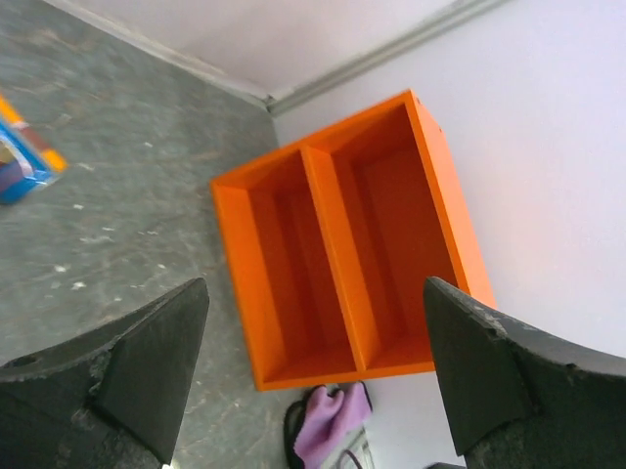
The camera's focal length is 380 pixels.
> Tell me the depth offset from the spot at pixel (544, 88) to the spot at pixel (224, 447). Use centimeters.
-16.9cm
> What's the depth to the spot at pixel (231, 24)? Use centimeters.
60.0cm
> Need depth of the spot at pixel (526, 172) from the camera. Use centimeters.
69.1cm
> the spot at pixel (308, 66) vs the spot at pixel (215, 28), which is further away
the spot at pixel (308, 66)
